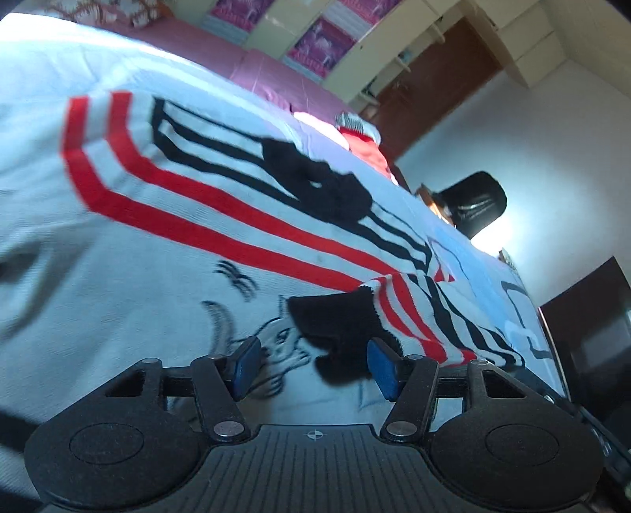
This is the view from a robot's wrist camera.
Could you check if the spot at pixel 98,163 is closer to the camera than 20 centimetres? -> Yes
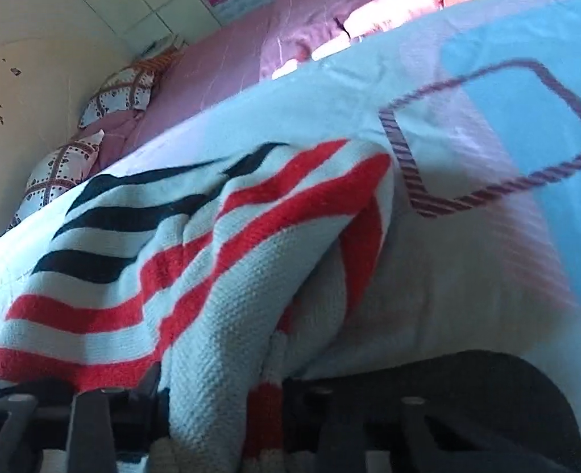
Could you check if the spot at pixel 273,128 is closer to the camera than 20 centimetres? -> No
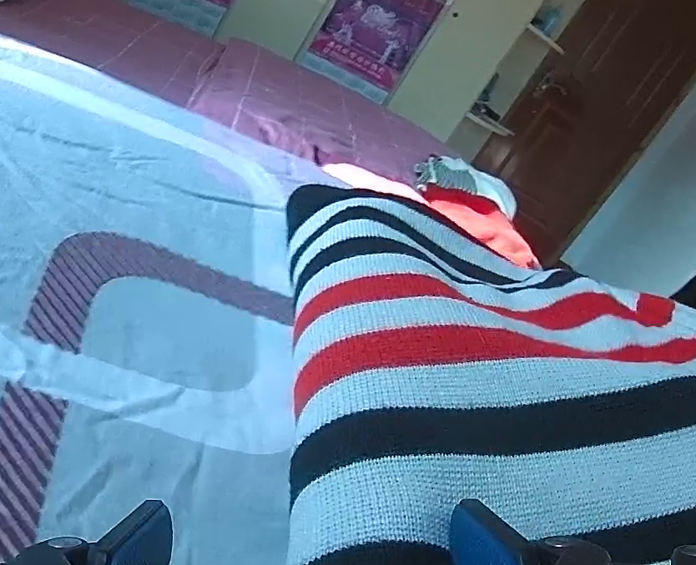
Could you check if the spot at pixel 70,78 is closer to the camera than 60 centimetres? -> Yes
